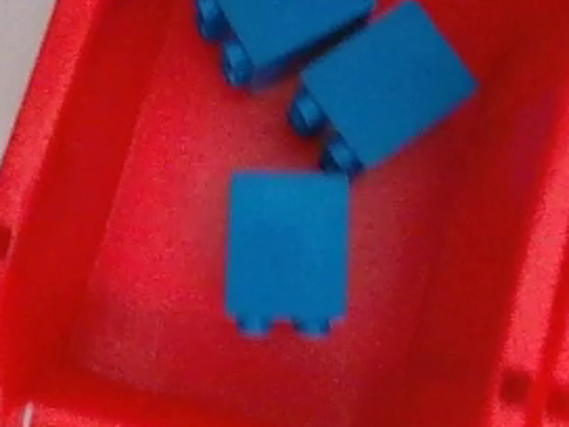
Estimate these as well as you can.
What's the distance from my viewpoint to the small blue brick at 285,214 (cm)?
Around 21.5 cm.
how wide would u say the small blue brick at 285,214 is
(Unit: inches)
I'd say 1.2 in.
